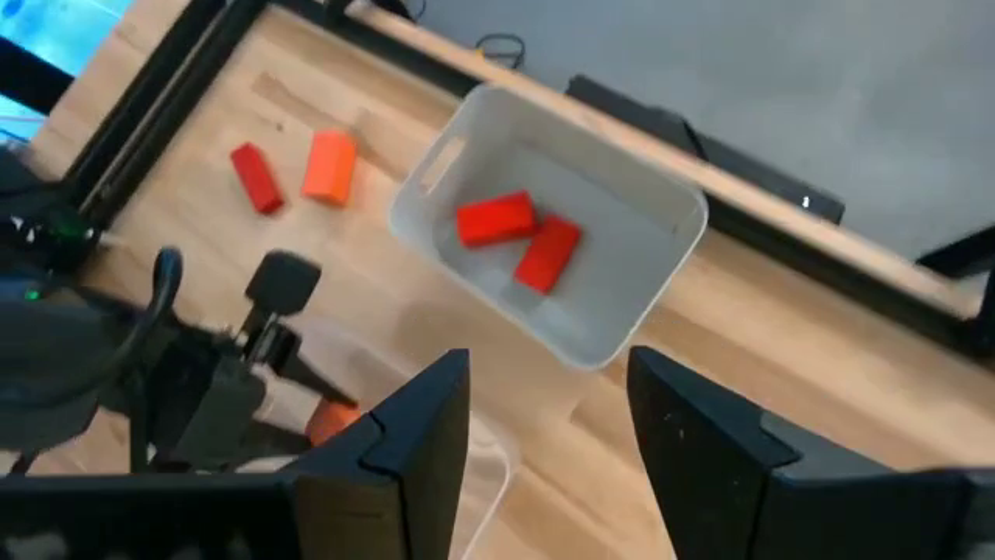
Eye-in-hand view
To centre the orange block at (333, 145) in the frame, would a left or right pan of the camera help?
left

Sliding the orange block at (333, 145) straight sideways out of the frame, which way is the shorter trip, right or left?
left

